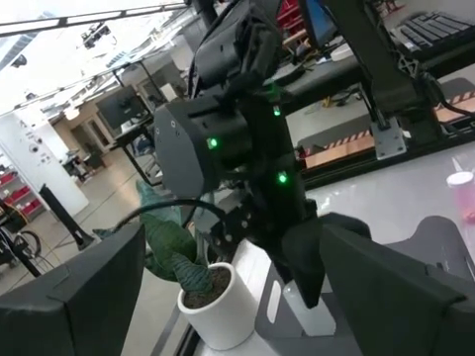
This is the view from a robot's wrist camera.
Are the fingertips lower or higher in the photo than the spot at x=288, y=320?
Higher
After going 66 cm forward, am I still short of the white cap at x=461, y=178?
No
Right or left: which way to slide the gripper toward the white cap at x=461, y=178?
right
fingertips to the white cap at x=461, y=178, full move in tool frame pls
Right: 30.5 cm, down: 7.5 cm, forward: 27.4 cm
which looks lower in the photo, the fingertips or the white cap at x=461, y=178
The fingertips
